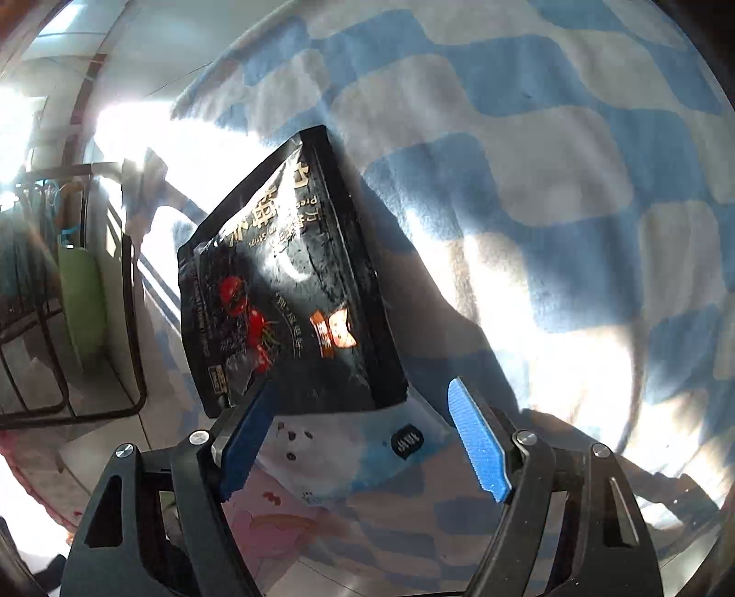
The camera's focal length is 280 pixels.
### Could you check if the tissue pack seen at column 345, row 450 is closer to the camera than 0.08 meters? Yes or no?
No.

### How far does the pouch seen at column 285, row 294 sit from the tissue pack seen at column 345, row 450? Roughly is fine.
roughly 0.09 meters

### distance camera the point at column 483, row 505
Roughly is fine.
0.14 meters or so.

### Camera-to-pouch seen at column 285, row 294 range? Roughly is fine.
That's 0.13 meters.

